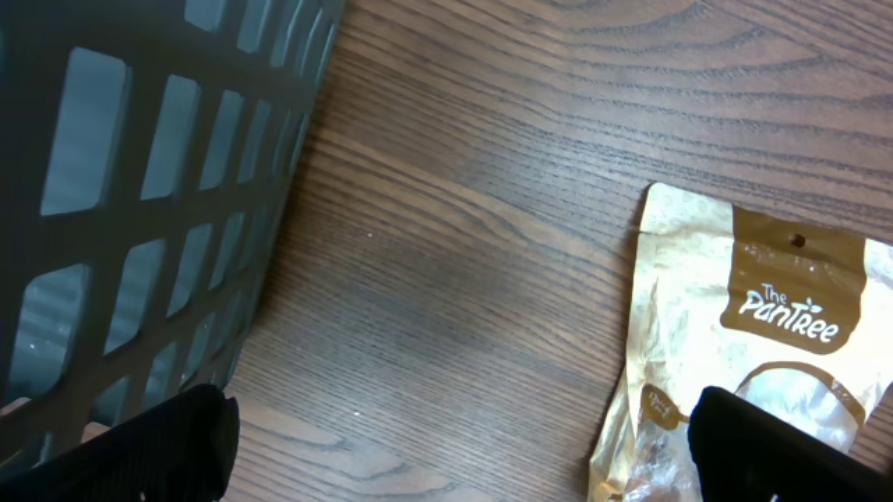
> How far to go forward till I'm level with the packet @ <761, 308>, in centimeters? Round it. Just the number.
12
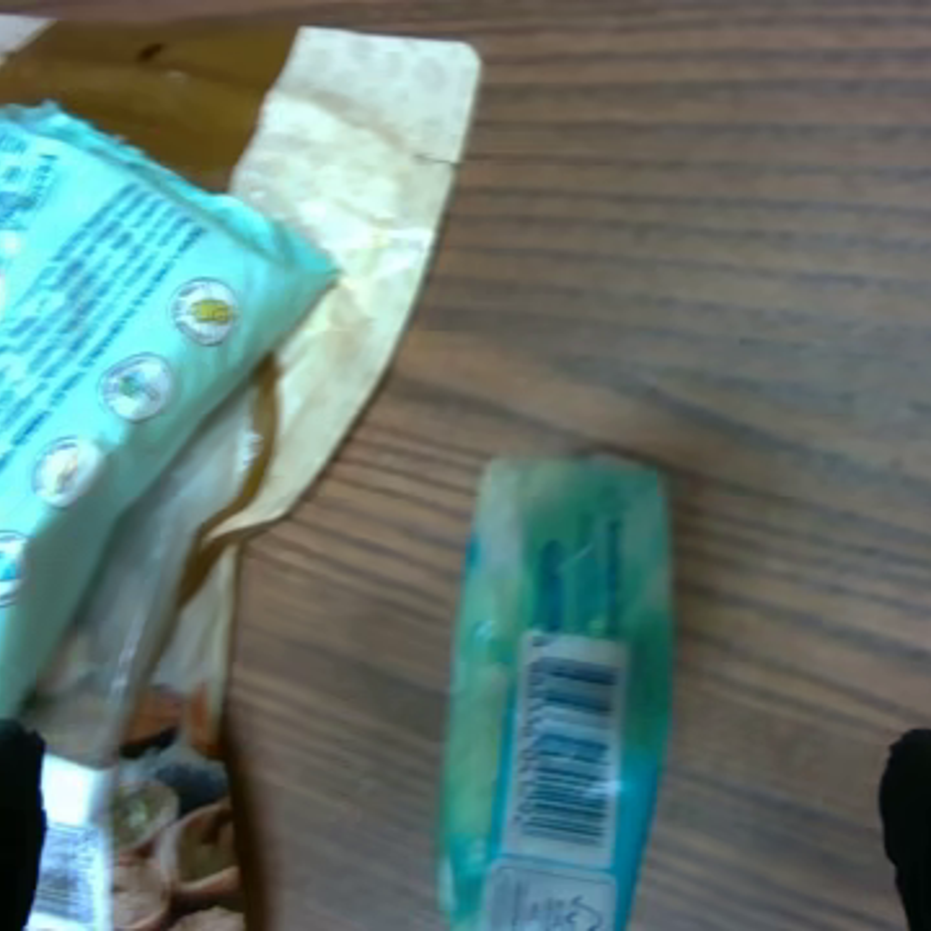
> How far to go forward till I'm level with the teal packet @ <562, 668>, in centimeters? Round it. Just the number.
3
